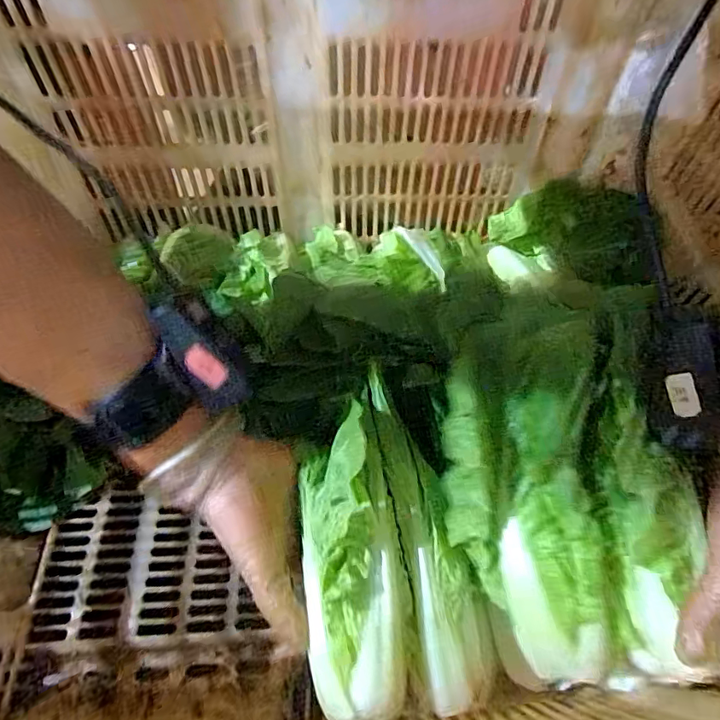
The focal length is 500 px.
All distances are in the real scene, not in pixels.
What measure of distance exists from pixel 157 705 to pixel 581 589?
297mm

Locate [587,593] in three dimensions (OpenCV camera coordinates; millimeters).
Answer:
(124, 127, 269)

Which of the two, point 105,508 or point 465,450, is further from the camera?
point 105,508

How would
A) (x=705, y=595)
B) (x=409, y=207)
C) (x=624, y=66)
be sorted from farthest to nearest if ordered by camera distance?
(x=409, y=207)
(x=624, y=66)
(x=705, y=595)

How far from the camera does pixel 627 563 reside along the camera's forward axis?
28.3 cm

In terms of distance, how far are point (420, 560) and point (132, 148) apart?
0.405 metres

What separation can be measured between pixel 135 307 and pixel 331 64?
245mm

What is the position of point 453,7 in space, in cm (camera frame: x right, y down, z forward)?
(6.7, -25.4, 35.0)

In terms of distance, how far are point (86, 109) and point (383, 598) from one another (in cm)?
42.5

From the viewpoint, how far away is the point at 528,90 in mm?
401

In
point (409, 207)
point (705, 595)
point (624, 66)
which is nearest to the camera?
point (705, 595)

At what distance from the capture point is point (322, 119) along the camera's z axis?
1.373ft

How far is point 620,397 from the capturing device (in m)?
0.286

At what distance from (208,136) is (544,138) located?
11.57 inches

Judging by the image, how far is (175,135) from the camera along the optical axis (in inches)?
16.58

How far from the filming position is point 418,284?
0.411m

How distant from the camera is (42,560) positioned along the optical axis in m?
0.399

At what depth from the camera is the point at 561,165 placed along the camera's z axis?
0.445m

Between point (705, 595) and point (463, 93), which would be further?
point (463, 93)

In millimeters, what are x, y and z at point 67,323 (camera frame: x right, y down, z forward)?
(-153, -19, 264)

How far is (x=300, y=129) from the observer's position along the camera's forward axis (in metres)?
0.425

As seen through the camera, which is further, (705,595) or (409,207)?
(409,207)

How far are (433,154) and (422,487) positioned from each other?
29.7cm
